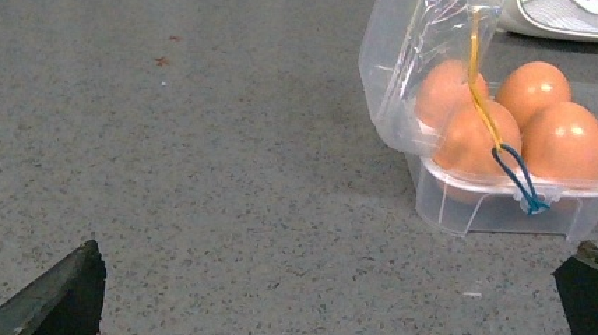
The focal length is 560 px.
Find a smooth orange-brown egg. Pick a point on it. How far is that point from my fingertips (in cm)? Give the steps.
Where the fingertips would meet: at (330, 262), depth ≈ 10.2 cm
Smooth orange-brown egg: at (566, 143), depth ≈ 25.1 cm
Ahead = object depth - fingertip depth = 25.1 - 10.2 = 14.9 cm
Right of the fingertips ≈ 12.0 cm
Down from the fingertips ≈ -2.2 cm
Total distance = √(ahead² + right² + down²) = √(14.9² + 12.0² + (-2.2)²) = 19.3 cm
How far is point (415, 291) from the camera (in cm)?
24.0
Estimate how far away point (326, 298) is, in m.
0.23
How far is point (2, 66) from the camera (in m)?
0.41
